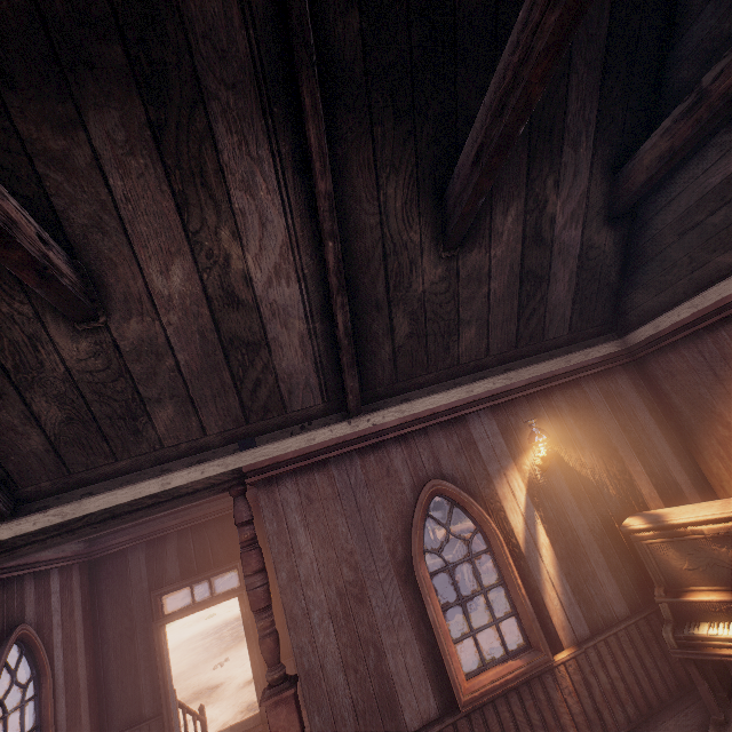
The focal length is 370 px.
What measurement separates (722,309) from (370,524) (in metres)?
5.09

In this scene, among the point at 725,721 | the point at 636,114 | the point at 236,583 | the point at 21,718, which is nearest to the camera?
the point at 725,721

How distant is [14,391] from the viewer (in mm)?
3637

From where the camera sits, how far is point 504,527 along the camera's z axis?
4625 millimetres

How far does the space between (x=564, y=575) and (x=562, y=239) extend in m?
4.37

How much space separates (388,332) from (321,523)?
2476mm

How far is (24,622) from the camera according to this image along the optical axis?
5.40 metres

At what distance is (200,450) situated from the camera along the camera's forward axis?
4.52 m

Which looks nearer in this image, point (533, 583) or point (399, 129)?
point (399, 129)

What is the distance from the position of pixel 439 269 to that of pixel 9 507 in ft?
18.2

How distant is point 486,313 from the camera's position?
512 centimetres

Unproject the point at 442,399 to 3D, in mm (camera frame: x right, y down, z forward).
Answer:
(1050, 466, 5055)

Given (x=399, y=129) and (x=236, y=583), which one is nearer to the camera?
(x=399, y=129)

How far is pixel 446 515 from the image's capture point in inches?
1142

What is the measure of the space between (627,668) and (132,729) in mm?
7921

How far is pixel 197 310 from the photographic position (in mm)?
3891

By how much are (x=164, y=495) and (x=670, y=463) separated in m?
6.79

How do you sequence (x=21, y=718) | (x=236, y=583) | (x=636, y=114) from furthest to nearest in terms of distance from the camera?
(x=236, y=583)
(x=21, y=718)
(x=636, y=114)

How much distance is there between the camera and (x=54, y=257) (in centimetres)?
303

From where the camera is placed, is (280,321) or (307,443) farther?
(307,443)

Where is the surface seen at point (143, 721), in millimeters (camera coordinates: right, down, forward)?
(-3918, 6254, 6445)

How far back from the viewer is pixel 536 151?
4.43 m

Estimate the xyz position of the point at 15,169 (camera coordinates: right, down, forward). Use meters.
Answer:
(-2.89, -1.62, 3.02)
